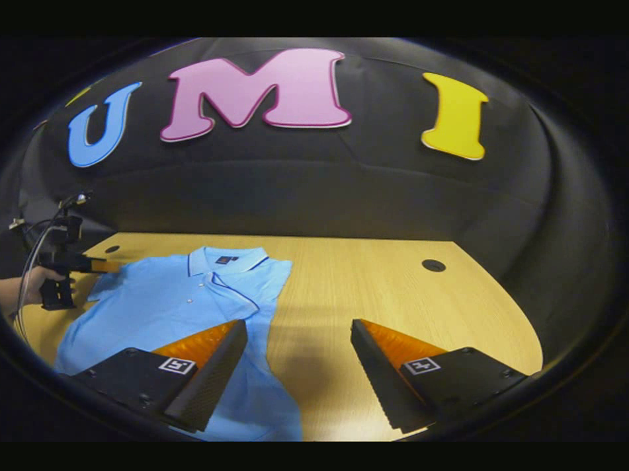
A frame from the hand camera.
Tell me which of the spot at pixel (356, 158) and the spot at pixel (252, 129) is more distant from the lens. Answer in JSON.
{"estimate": "spot at pixel (356, 158)"}
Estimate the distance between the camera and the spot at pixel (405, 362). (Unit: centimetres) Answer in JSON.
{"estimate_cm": 6.7}
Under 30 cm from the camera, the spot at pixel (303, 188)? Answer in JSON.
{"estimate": false}
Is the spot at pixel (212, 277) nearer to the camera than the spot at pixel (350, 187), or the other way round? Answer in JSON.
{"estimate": "spot at pixel (212, 277)"}
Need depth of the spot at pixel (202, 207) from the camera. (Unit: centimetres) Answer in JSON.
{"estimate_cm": 45.8}
